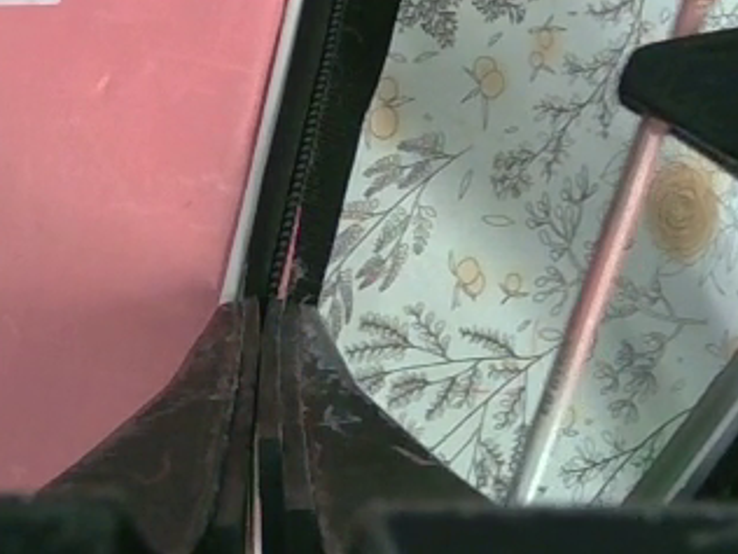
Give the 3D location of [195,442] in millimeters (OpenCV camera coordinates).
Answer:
(-16, 15, 90)

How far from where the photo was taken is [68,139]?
0.161 m

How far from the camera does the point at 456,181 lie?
1.131 feet

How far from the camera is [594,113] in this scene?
1.236 ft

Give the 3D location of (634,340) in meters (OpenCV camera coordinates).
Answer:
(0.099, 0.023, 0.392)

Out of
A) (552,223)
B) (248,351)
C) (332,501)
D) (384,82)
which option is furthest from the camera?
(552,223)

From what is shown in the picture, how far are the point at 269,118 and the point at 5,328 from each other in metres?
0.055

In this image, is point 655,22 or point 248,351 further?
point 655,22

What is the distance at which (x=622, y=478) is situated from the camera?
15.43 inches

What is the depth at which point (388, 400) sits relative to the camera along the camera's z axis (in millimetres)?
334

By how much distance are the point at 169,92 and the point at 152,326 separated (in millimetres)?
38

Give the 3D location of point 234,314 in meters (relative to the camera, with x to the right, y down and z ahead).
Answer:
(-0.018, 0.005, 0.133)

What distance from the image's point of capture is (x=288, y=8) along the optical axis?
16.1 cm

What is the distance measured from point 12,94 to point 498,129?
0.219 meters

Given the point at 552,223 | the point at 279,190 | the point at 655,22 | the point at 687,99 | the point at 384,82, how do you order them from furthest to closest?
1. the point at 655,22
2. the point at 552,223
3. the point at 384,82
4. the point at 687,99
5. the point at 279,190

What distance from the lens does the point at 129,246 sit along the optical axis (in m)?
0.159

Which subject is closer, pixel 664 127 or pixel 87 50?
pixel 87 50

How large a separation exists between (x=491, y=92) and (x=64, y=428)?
8.97 inches

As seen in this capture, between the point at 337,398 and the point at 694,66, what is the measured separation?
0.548 feet

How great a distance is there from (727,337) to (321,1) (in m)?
0.309

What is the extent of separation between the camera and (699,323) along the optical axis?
16.20 inches

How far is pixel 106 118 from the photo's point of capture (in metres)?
0.161
